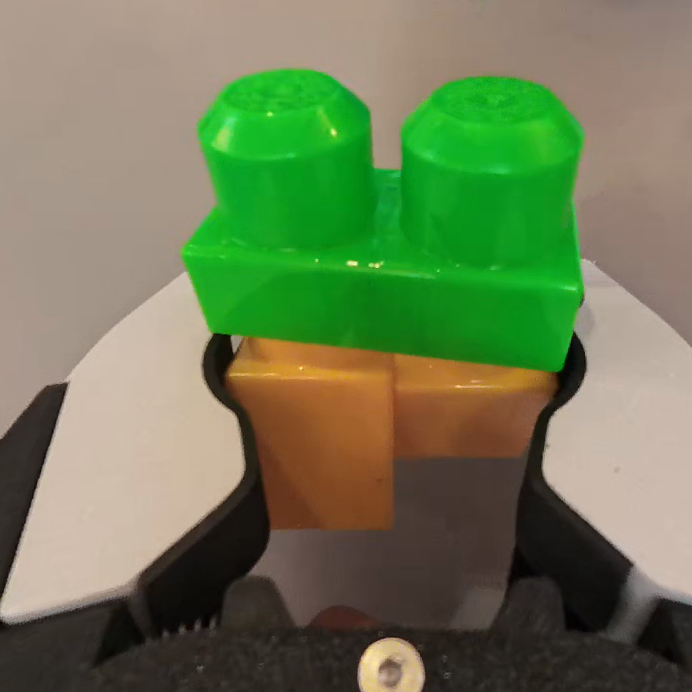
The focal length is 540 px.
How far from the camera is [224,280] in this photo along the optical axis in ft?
0.280

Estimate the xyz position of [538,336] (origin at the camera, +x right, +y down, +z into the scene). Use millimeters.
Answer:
(30, -2, 82)

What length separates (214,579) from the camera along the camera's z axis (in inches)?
2.91

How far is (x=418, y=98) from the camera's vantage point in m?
0.225

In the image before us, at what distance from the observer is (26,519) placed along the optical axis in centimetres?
7.3

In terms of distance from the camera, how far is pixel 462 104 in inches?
2.80

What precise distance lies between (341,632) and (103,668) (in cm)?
2.2

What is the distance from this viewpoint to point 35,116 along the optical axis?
0.260m

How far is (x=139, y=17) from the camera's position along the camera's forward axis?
27.5 cm

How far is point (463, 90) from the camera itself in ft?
0.242

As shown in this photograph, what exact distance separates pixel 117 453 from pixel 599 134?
8.19 inches

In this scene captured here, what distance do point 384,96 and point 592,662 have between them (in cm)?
22.7

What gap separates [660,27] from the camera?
0.709 ft

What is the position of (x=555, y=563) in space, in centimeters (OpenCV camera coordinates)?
(2.8, 2.8, 7.2)

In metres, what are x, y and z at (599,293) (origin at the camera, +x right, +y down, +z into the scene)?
(0.052, -0.011, 0.104)
